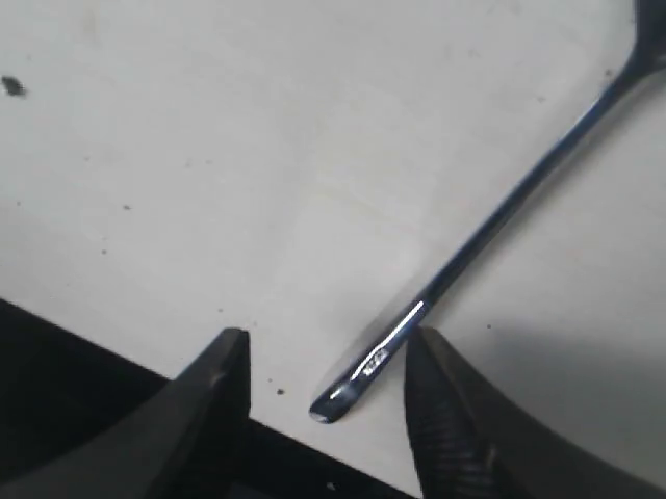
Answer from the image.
Locate a spoon handle with one point. If it isn't there, say 'missing'.

(458, 265)

Does this frame include the table?

Yes.

